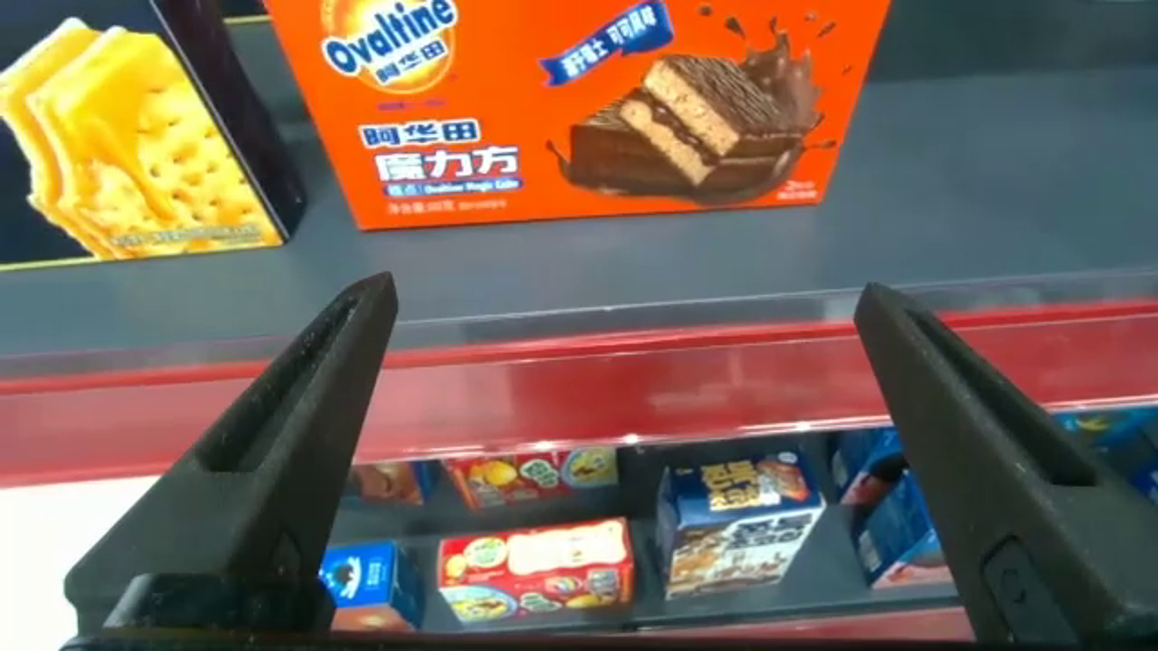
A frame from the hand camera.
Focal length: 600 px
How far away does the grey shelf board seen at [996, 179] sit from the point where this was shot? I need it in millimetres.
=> Roughly 224 mm from the viewpoint.
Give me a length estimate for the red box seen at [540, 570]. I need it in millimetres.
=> I'd guess 140 mm.
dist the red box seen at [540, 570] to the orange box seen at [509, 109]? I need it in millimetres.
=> It's about 342 mm.
